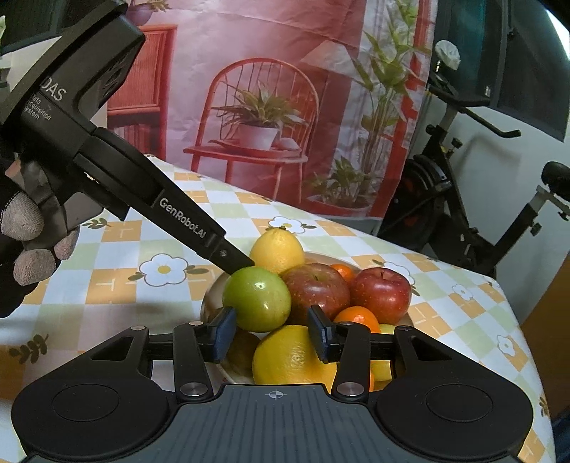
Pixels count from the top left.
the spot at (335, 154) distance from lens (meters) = 0.99
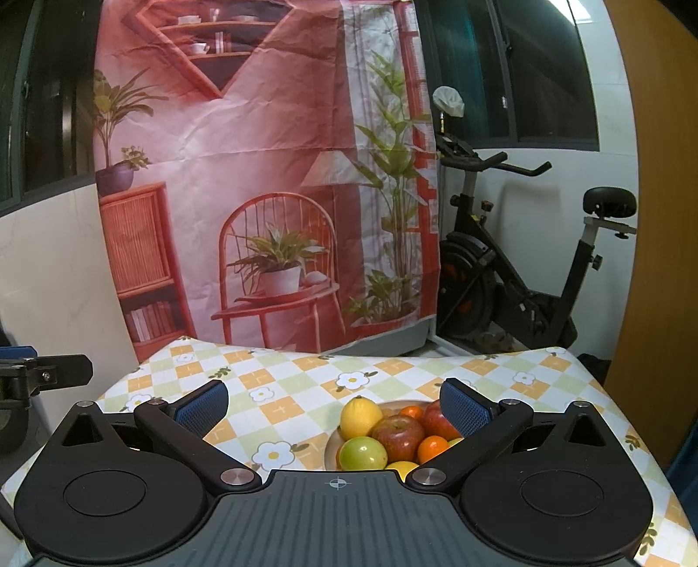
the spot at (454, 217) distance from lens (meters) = 1.39
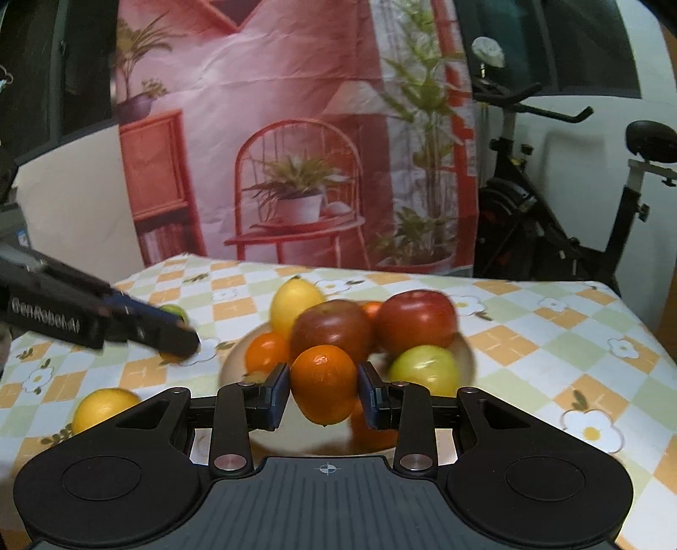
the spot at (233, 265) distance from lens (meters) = 0.58
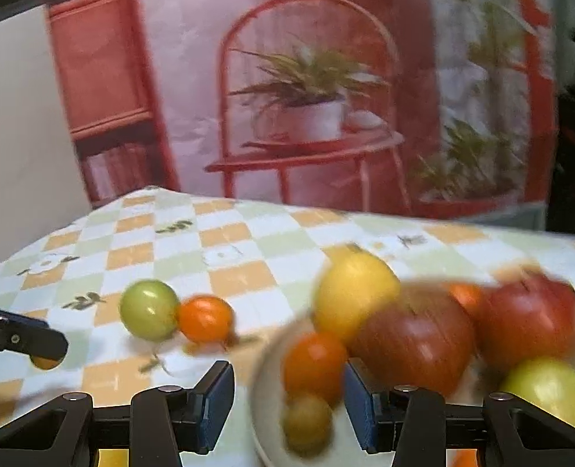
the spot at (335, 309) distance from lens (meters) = 0.24
